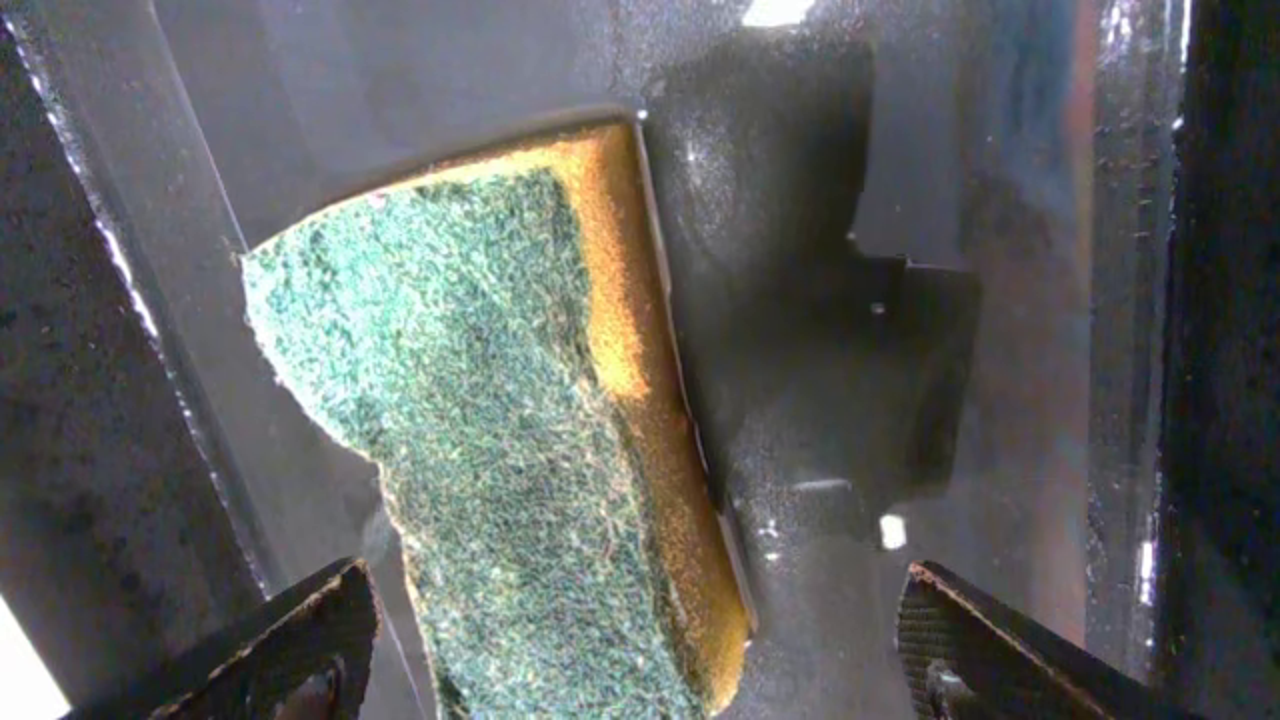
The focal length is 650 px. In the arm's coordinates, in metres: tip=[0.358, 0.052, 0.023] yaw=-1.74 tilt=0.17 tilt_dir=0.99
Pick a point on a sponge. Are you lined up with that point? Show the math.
Sponge: at (455, 301)
Where the gripper would land: (633, 594)
Offset right in the picture ≈ -0.024 m
Offset up in the picture ≈ 0.043 m
Picture right, in the arm's axes = (cos(yaw), sin(yaw)) = (cos(-1.74), sin(-1.74)) = (-0.168, -0.986)
Picture up, in the arm's axes = (-sin(yaw), cos(yaw)) = (0.986, -0.168)
Move = offset right * picture right + offset up * picture up = -0.024 * (-0.168, -0.986) + 0.043 * (0.986, -0.168) = (0.046, 0.016) m
New position = tip + move = (0.358, 0.052) + (0.046, 0.016) = (0.404, 0.068) m
Length of the move = sqrt(0.046^2 + 0.016^2) = 0.049 m
Lined up (within 0.02 m)? 0.049 >= 0.02, so no
